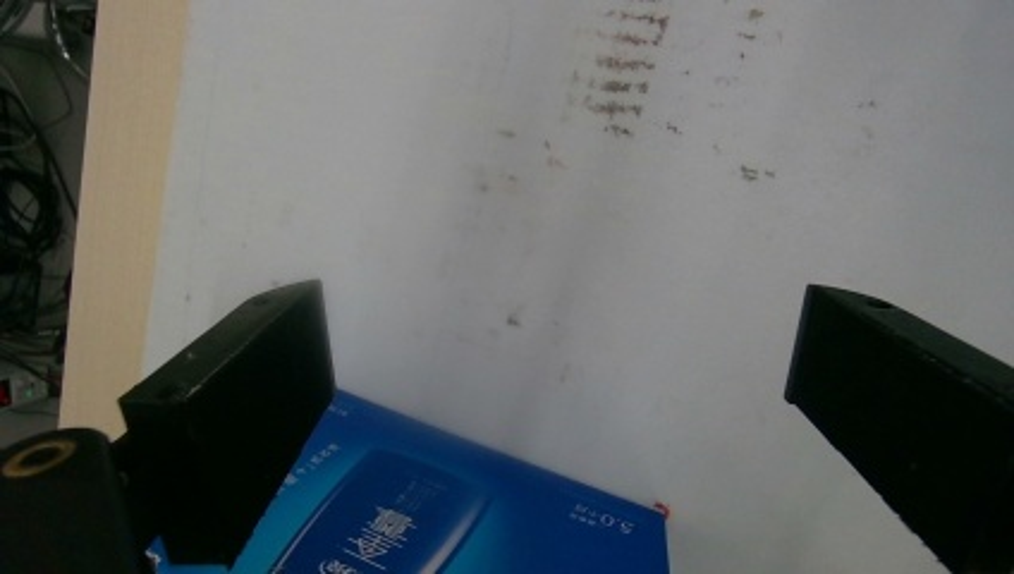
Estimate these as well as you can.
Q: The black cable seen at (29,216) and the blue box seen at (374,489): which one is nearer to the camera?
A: It's the blue box.
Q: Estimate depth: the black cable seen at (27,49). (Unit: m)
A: Roughly 1.168 m.
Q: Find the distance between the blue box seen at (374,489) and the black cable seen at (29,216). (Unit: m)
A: My estimate is 1.517 m.
